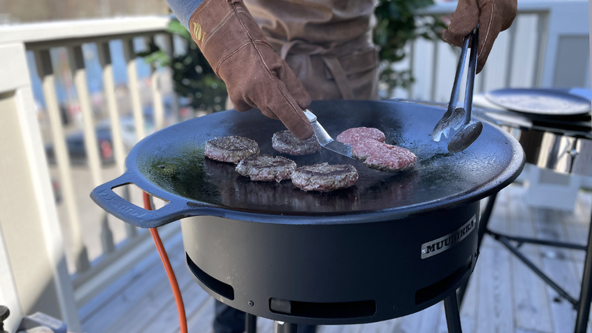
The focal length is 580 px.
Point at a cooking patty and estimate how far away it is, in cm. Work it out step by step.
Pixel: (324, 177)
Edges: (292, 179), (356, 175)
Span in pixels = sqrt((356 - 292)^2 + (179 - 175)^2) = 64 px
Real span ≈ 9.3 cm
Distance from the camera = focal length * real span / span in pixels = 580 * 9.3 / 64 = 84.3 cm
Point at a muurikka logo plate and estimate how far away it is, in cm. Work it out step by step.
Pixel: (448, 239)
Edges: (421, 255), (476, 221)
Span in pixels = sqrt((476 - 421)^2 + (255 - 221)^2) = 65 px
Real span ≈ 9.3 cm
Distance from the camera = focal length * real span / span in pixels = 580 * 9.3 / 65 = 83.0 cm
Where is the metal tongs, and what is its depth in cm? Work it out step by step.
Pixel: (460, 113)
Edges: (454, 151), (477, 26)
Span in pixels = sqrt((477 - 454)^2 + (151 - 26)^2) = 127 px
Real span ≈ 20.8 cm
Distance from the camera = focal length * real span / span in pixels = 580 * 20.8 / 127 = 95.0 cm
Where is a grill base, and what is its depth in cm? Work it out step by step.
Pixel: (333, 265)
Edges: (191, 267), (474, 261)
Span in pixels = sqrt((474 - 191)^2 + (267 - 261)^2) = 283 px
Real span ≈ 39.9 cm
Distance from the camera = focal length * real span / span in pixels = 580 * 39.9 / 283 = 81.8 cm
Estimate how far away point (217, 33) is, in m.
0.94
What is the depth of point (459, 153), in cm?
95.1
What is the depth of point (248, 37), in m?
0.92
